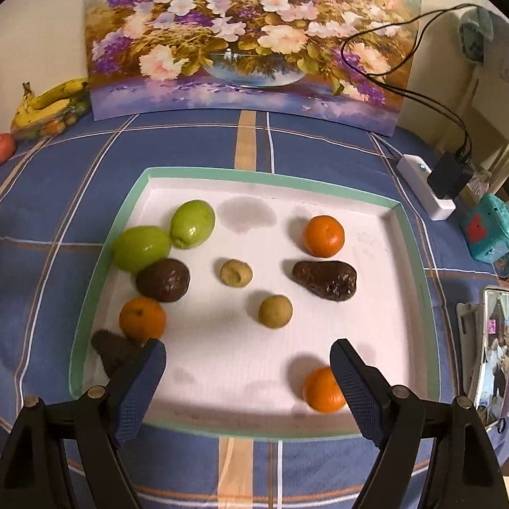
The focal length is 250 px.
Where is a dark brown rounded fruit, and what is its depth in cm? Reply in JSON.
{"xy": [163, 280], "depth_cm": 17.8}
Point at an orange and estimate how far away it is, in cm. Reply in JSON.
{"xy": [321, 390], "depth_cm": 14.9}
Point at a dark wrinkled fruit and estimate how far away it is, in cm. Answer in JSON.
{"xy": [113, 350], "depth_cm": 14.4}
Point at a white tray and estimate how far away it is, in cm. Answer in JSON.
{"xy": [391, 209], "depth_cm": 24.7}
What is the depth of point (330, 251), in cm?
20.8
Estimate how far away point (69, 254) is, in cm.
21.4
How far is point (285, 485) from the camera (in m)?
0.133
